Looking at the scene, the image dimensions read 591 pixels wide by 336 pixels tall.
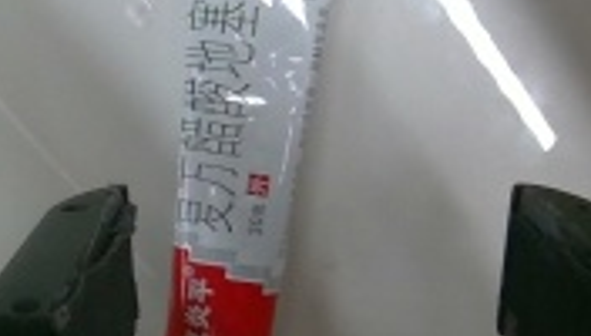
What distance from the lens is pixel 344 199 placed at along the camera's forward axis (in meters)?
0.145

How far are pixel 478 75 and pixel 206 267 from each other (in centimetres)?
6.2

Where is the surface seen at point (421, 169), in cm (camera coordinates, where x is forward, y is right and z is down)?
(14.3, 2.4, 0.0)

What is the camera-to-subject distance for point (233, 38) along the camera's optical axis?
114 mm

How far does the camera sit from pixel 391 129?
142 millimetres

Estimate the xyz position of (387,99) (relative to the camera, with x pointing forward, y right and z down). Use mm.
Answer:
(141, 17, -13)

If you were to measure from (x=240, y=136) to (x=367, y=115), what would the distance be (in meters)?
0.032

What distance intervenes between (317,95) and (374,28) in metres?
0.016

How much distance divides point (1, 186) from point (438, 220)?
0.088 meters

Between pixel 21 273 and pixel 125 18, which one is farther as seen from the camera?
pixel 125 18

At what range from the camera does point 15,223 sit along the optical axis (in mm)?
146

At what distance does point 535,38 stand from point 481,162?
0.025 meters

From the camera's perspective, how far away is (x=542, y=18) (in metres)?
0.137

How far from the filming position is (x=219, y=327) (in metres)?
0.135

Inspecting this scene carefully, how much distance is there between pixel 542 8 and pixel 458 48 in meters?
0.016

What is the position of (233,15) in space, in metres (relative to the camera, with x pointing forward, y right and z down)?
(0.113, -0.010, -0.023)

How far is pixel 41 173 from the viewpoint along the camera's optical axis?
14.4 centimetres

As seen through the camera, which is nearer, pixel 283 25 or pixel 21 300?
pixel 21 300

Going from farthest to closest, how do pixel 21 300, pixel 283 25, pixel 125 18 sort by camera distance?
1. pixel 125 18
2. pixel 283 25
3. pixel 21 300

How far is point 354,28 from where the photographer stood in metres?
0.138

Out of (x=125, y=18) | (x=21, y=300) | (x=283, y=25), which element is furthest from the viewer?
(x=125, y=18)

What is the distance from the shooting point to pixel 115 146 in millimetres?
143
